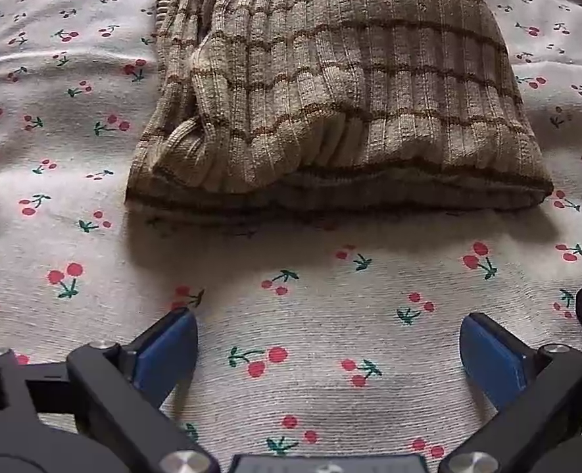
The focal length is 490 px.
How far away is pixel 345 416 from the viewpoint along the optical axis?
0.141 m

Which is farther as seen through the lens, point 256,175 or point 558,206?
point 558,206

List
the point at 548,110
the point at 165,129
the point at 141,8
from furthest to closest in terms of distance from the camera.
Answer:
the point at 141,8 > the point at 548,110 > the point at 165,129

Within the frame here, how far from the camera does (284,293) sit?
0.170m

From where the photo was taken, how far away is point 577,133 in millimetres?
233

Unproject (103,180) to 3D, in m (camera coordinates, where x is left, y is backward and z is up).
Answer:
(0.088, -0.217, 0.025)

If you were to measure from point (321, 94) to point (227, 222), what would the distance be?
2.50 inches

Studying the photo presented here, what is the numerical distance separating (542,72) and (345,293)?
19.4 centimetres

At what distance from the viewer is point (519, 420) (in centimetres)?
7.0

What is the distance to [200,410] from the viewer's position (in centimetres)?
14.4

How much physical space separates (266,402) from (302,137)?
3.81 inches

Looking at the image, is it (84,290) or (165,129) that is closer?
(84,290)

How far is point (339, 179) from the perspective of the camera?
19.0cm

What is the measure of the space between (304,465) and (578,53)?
320 mm

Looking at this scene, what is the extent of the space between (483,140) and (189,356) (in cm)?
14.2

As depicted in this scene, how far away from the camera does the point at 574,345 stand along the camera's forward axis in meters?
0.152

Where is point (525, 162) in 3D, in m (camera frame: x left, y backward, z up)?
(-0.100, -0.192, 0.031)

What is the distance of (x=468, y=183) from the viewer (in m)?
0.195

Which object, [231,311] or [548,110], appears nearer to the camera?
[231,311]

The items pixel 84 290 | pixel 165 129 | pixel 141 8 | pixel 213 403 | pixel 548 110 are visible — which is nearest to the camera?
pixel 213 403

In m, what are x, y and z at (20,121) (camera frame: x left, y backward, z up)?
(0.149, -0.235, 0.060)

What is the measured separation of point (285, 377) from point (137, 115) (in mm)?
167

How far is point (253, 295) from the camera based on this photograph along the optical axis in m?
0.171
